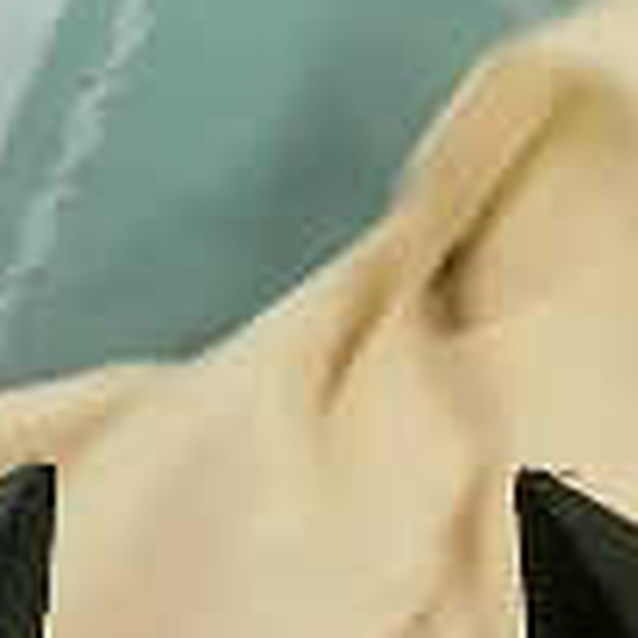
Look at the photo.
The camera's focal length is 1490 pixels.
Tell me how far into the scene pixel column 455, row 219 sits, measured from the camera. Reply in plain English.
39.9 centimetres from the camera.
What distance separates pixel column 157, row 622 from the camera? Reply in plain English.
The camera is 39.5 centimetres from pixel column 157, row 622.
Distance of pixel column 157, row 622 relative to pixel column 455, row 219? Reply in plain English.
Best guess: 13.3 centimetres.
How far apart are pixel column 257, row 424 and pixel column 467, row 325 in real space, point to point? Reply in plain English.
It's about 6.3 centimetres.
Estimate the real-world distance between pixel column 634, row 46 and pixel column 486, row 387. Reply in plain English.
I get 10.0 centimetres.
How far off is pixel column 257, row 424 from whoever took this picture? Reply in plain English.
40.0 centimetres or so.
